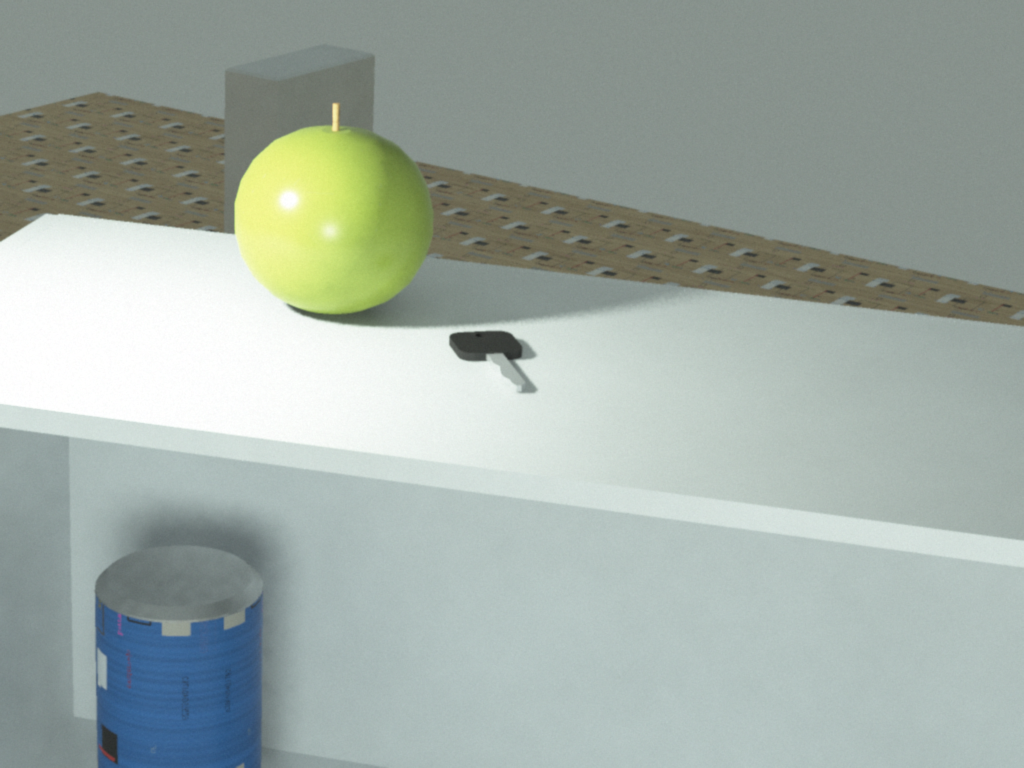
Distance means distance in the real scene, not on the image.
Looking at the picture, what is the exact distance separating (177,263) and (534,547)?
191 millimetres

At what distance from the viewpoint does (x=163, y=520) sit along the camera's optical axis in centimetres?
105.7

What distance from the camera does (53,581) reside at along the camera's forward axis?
105.8 cm

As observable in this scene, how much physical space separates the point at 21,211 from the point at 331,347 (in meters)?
5.188

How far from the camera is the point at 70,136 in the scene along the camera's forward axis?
6.626 metres

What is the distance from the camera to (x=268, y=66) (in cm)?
333.0

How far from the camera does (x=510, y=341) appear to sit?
88.7cm

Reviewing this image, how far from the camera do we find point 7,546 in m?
1.005

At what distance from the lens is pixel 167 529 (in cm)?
105.8

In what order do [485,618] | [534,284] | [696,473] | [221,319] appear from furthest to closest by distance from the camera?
1. [485,618]
2. [534,284]
3. [221,319]
4. [696,473]

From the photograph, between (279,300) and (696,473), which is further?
(279,300)

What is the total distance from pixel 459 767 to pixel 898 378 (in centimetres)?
29.8

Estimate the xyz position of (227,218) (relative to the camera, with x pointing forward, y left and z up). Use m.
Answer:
(3.381, 0.396, 0.230)

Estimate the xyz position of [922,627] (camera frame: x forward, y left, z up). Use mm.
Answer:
(988, -167, -99)

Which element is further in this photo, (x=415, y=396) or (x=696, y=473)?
(x=415, y=396)

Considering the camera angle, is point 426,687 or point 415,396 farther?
point 426,687

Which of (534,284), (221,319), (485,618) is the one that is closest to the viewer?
(221,319)

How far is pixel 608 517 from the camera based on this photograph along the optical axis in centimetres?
100.6

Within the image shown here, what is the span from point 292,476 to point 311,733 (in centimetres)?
12.2

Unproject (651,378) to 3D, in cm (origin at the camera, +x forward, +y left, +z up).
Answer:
(86.6, -5.0, 0.2)

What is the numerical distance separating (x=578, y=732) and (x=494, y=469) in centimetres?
29.3

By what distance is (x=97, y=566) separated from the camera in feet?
3.520

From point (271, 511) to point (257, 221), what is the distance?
19.3 cm
